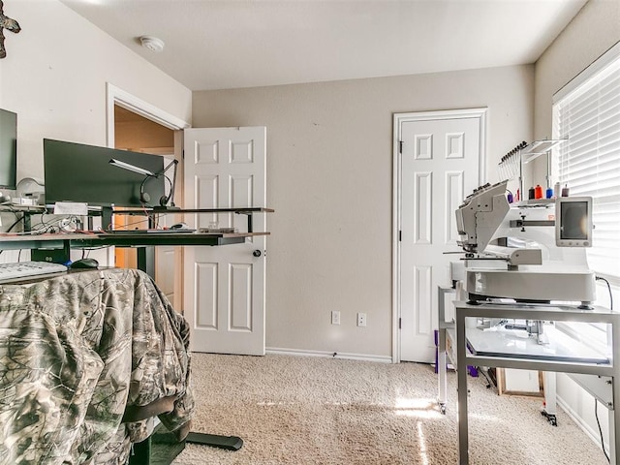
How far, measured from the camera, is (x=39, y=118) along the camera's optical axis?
1856 millimetres

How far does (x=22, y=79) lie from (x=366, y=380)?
2847 mm

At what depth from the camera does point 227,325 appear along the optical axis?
3070mm

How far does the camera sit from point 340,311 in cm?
300

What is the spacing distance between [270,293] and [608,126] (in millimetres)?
2613

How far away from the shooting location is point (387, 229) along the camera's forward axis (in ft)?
9.56

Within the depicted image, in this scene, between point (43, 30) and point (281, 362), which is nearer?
point (43, 30)

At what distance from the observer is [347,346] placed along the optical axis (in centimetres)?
298

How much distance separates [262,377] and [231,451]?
88 centimetres

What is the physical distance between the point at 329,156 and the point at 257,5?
1320 mm

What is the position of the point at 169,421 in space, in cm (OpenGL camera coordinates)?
(-49, -65, -115)

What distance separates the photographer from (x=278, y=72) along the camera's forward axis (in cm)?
284

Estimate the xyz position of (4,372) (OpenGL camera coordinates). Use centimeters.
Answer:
(-60, -27, -66)

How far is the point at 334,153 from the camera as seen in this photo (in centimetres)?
300

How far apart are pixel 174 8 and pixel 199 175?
1414 millimetres

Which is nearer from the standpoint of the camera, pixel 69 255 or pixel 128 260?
pixel 69 255

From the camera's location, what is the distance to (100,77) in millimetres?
2250

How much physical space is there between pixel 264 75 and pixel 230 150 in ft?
2.38

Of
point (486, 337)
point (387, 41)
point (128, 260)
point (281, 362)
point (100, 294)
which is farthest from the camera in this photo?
point (128, 260)

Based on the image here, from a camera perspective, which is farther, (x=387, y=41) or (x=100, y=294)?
(x=387, y=41)

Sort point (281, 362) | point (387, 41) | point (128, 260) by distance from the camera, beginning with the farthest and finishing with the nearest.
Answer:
point (128, 260) → point (281, 362) → point (387, 41)

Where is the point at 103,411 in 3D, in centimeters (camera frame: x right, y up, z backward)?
(-52, -45, -85)

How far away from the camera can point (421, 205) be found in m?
2.85
